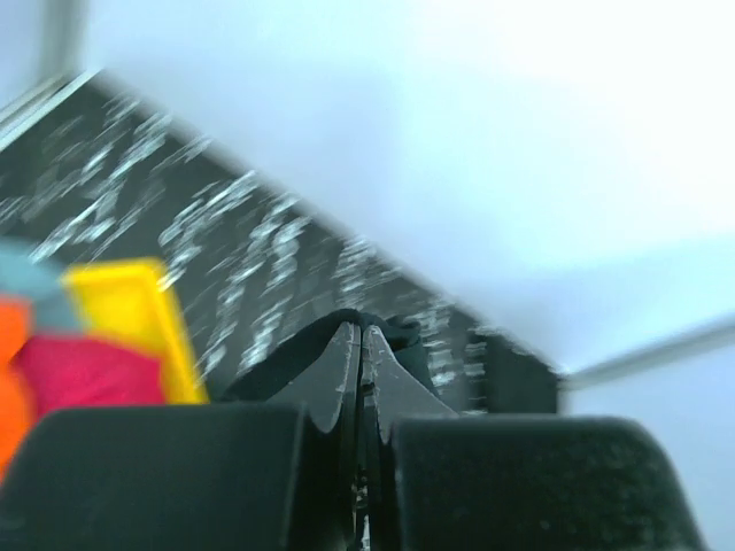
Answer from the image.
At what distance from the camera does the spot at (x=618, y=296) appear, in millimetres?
856 mm
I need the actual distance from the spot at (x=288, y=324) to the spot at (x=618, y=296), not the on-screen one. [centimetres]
62.8 cm
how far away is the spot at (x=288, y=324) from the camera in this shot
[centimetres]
68.5 cm
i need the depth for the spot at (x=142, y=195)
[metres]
0.639 m
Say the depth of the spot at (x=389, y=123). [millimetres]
658 mm
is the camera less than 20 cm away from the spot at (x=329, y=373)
yes
